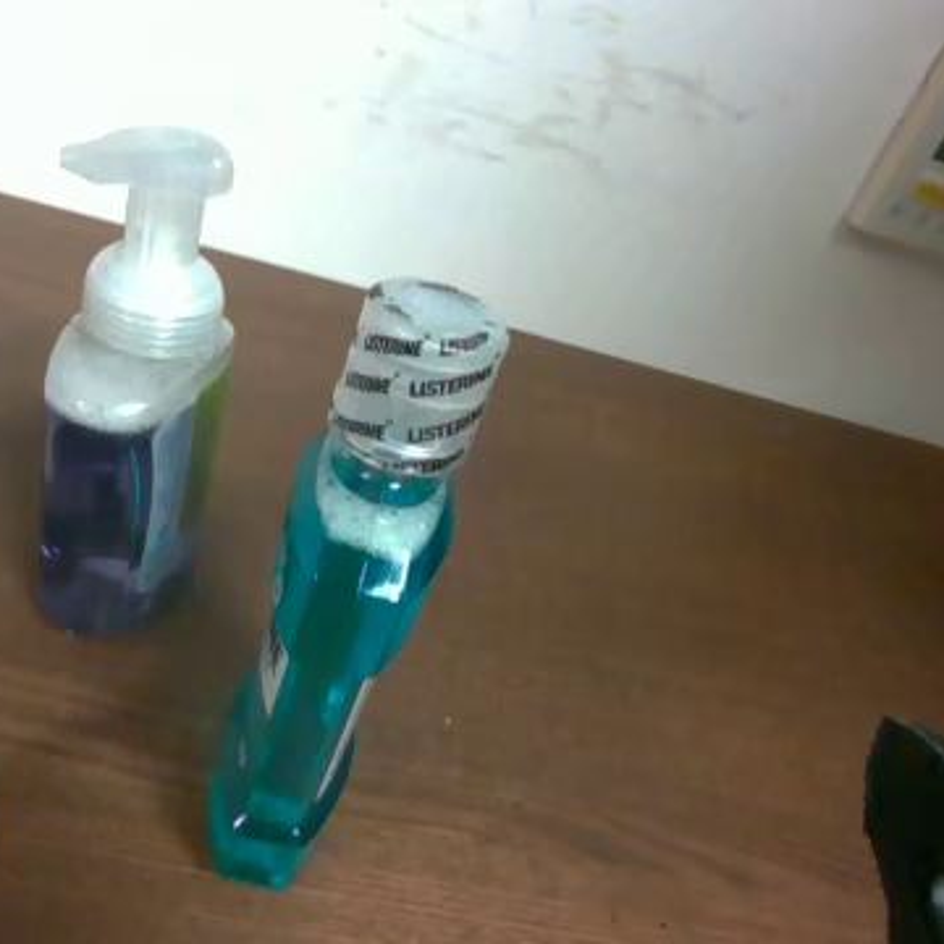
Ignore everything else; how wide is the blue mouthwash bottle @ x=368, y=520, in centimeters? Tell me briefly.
3.5 centimeters wide.
